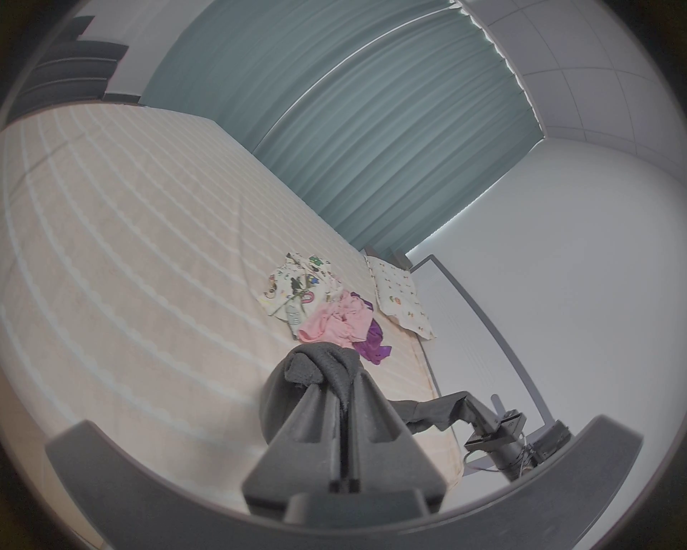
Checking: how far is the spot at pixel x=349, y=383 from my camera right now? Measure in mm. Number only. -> 78
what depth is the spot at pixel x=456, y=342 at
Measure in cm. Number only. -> 93.1
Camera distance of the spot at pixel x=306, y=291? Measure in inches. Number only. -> 19.0
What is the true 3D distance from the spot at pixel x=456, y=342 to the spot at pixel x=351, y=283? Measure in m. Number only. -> 0.697
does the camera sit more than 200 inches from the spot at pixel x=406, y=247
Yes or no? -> No
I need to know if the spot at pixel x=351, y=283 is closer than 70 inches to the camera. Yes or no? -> Yes
